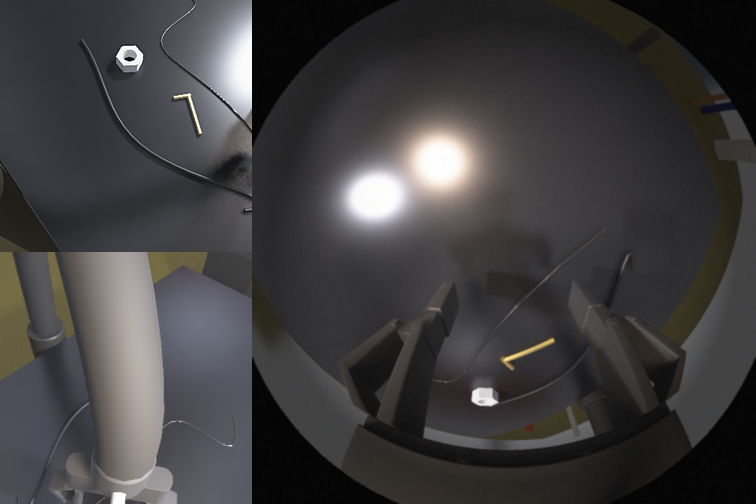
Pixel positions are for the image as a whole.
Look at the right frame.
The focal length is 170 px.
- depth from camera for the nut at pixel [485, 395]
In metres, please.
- 0.204 metres
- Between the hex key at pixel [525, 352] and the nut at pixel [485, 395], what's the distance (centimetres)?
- 12.3 centimetres
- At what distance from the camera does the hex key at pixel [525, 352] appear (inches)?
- 7.2 inches
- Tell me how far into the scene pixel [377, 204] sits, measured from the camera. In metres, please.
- 0.125 metres
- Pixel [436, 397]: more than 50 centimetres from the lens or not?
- no
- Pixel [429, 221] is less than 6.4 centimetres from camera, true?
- no
